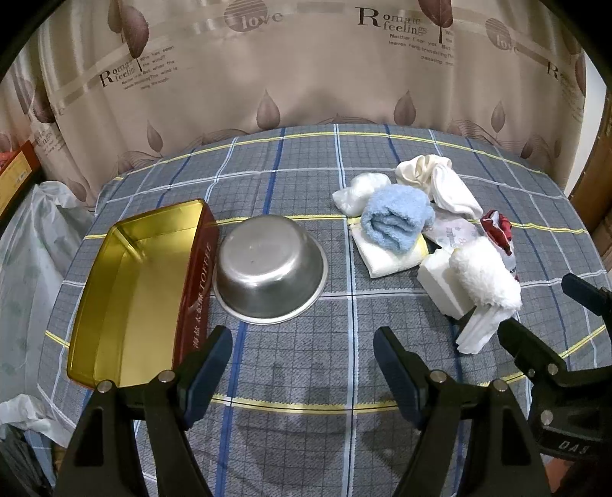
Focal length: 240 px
<question>one word, left or right: which side of the steel bowl at (268, 268) is the open gold tin at (134, 291) on in the picture? Format: JSON</question>
<answer>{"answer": "left"}</answer>
<question>Is the steel bowl at (268, 268) slimmer than 25 centimeters? Format: JSON</question>
<answer>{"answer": true}</answer>
